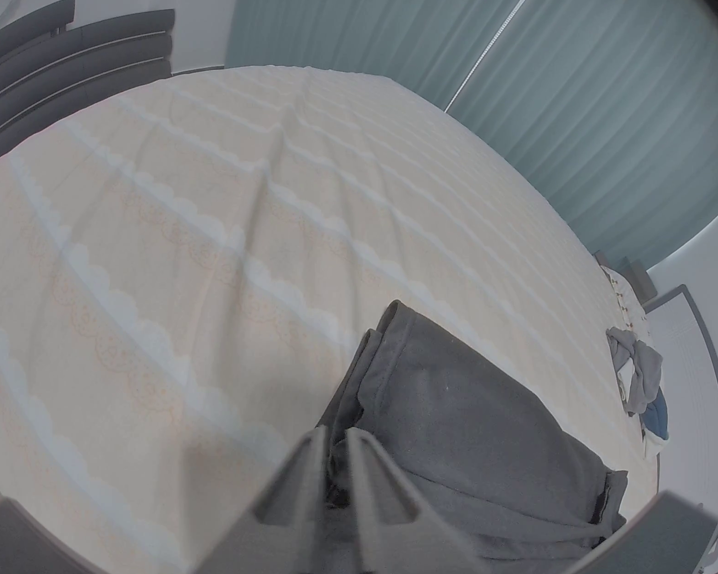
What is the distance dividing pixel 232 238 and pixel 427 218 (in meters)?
0.208

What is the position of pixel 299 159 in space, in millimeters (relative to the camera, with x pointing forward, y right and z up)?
(229, -59, 134)

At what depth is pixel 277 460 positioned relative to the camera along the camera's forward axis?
0.092 m

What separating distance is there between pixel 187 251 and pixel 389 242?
0.522 feet

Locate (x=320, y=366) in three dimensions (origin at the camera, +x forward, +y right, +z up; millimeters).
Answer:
(128, -21, -45)

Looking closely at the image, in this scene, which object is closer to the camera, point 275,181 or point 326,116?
point 275,181

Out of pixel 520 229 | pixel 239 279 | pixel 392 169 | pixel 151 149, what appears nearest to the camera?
pixel 239 279

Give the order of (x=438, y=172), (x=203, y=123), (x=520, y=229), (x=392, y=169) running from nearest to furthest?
(x=203, y=123), (x=392, y=169), (x=438, y=172), (x=520, y=229)

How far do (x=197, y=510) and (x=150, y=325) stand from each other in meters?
0.096

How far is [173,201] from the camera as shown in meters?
0.140

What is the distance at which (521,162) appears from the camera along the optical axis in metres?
1.148

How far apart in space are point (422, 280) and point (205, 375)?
176 mm

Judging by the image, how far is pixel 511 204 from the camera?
49.9 centimetres

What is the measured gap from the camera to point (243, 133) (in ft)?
0.737

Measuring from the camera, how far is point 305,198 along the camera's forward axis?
0.648ft

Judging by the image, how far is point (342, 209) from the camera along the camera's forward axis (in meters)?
0.209

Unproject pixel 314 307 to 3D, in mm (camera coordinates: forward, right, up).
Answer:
(146, -27, -13)

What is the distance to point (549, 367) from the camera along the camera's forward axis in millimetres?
238

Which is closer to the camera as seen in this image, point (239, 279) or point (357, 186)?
point (239, 279)

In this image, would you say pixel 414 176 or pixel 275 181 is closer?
pixel 275 181

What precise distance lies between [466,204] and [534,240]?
0.742ft

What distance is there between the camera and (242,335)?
0.117 m

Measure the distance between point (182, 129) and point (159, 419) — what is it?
0.279 meters
